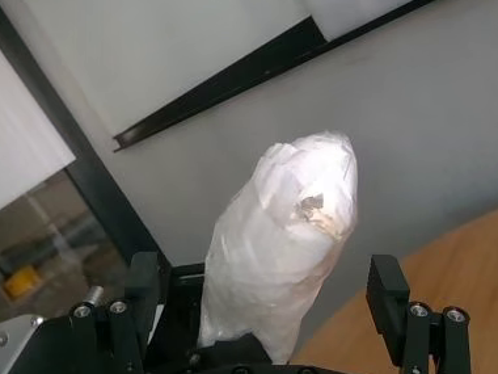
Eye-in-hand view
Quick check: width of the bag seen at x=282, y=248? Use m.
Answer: 0.044 meters
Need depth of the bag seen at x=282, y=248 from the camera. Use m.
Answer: 0.172 meters
